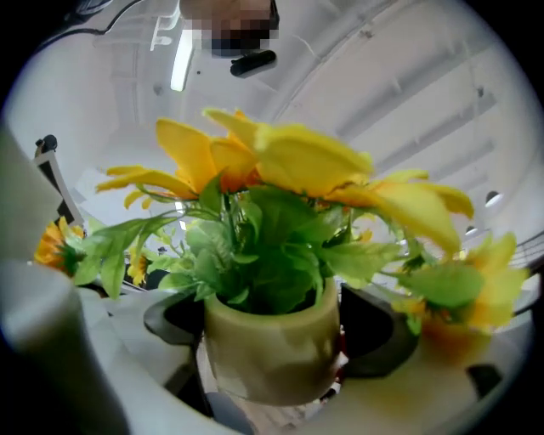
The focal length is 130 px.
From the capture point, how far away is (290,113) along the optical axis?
1.80 meters

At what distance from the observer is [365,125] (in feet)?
5.95
